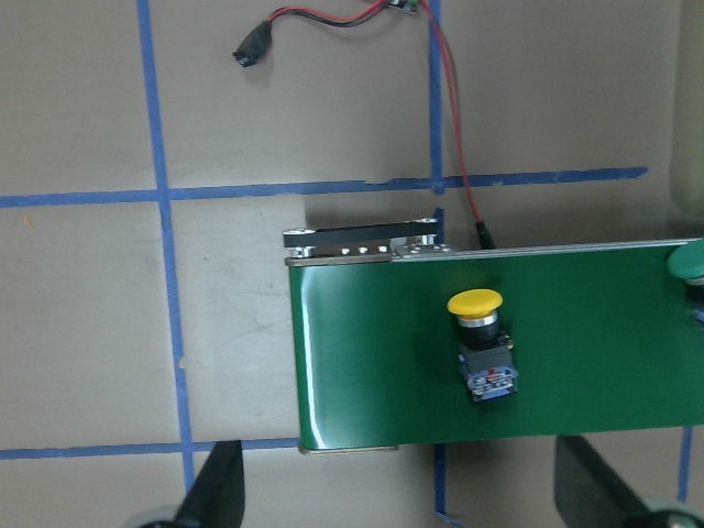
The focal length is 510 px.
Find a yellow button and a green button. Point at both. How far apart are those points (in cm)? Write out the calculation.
Yellow button: pixel (473, 303), depth ~ 37.6 cm
Green button: pixel (685, 263), depth ~ 38.5 cm
Gap across the image ~ 16.6 cm
Depth gap = 38.5 - 37.6 = 0.9 cm
Straight-line distance = sqrt(gap across the image**2 + depth gap**2) = sqrt(16.6**2 + 0.9**2) = 16.6 cm
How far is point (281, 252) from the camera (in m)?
0.452
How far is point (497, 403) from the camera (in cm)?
40.2
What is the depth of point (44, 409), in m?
0.474
